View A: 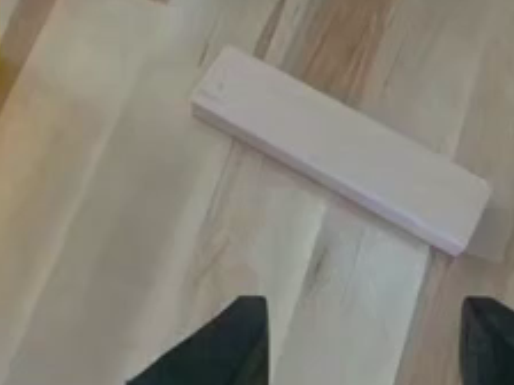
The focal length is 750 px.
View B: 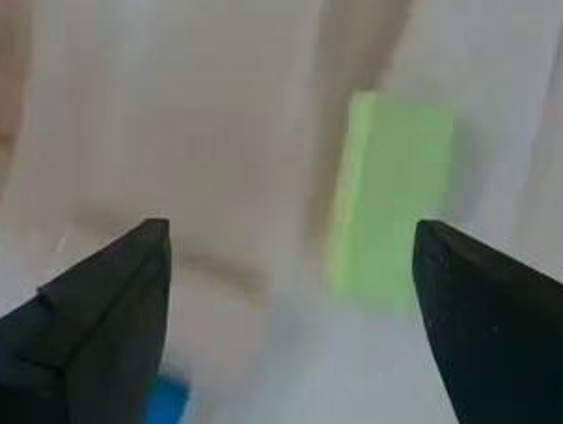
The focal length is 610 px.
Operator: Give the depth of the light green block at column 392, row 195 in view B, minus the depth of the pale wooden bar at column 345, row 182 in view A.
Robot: -96 mm.
